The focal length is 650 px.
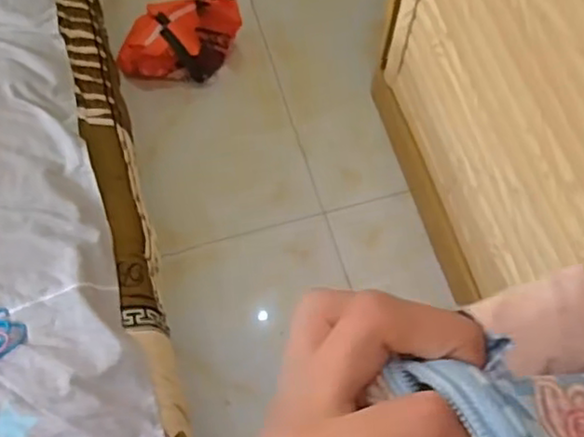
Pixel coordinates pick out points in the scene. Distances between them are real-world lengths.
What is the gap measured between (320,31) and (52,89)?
754 mm

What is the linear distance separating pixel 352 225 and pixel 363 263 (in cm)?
8.6

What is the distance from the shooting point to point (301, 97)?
1.523m

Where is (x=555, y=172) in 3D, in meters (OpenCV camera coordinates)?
(0.343, -0.055, 0.950)

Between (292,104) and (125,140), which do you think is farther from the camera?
(292,104)

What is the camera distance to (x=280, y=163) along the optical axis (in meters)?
1.496

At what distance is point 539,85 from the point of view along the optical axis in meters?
0.938

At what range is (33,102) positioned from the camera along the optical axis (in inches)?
39.00

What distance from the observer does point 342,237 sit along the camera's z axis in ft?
4.586

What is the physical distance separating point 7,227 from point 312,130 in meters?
0.761

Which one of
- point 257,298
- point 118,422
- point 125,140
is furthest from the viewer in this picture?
point 257,298

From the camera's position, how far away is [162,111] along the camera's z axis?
1573mm

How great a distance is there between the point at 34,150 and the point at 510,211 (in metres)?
0.741

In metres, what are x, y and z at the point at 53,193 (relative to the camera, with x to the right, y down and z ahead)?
(-0.356, -0.037, 0.941)

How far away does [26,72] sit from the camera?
3.295 feet

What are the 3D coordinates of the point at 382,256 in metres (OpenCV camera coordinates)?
(0.179, 0.084, 1.397)

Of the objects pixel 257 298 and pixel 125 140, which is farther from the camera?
pixel 257 298

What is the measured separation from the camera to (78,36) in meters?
1.078

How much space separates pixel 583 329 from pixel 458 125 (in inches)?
39.38

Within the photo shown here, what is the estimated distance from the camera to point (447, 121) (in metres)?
1.231

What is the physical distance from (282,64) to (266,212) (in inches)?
13.63

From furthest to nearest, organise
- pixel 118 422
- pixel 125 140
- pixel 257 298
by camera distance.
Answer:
pixel 257 298
pixel 125 140
pixel 118 422
